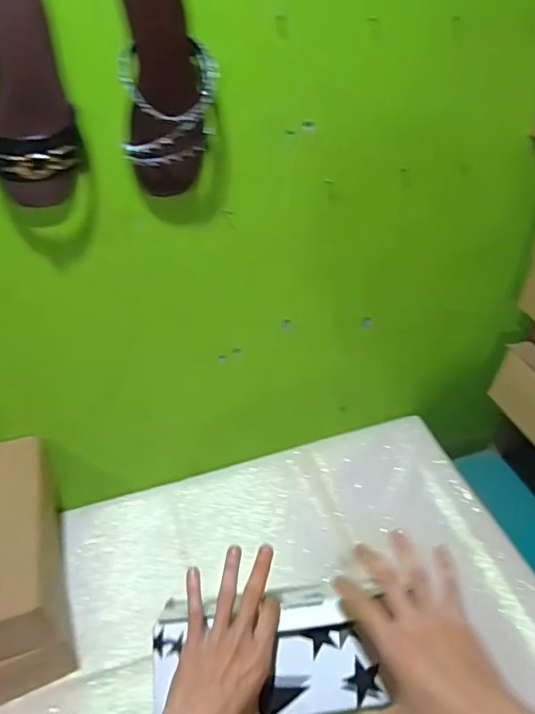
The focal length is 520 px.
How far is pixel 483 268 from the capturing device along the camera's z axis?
90.3 centimetres

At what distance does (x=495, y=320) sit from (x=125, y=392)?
2.368 feet

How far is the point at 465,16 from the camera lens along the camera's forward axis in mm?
610

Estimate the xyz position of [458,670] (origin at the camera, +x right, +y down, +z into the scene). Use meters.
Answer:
(0.144, 0.236, 0.402)

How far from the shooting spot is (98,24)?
51.2 centimetres

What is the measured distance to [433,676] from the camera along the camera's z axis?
1.343 feet

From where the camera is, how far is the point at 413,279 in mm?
895

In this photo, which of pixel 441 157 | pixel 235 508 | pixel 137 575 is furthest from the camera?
pixel 235 508

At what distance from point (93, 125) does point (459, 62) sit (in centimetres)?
46.0

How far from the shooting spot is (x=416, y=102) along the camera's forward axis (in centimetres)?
66.8

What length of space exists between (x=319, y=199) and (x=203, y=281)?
35.7 centimetres

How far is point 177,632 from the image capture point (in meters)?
0.513

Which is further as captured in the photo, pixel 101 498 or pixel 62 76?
pixel 101 498

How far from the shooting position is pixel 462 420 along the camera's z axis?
112.5 centimetres

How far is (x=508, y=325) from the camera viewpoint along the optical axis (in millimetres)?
1020

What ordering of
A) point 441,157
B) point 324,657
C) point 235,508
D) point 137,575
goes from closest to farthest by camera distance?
point 324,657
point 441,157
point 137,575
point 235,508

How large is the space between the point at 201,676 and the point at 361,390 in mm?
664

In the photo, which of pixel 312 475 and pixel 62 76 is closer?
pixel 62 76

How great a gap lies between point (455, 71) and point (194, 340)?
2.072 feet

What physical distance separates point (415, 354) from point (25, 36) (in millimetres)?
801

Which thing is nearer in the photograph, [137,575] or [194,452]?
[137,575]

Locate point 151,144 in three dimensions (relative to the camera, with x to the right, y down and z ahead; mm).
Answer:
(-125, -230, 561)

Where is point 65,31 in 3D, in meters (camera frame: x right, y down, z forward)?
(-0.198, -0.318, 0.505)
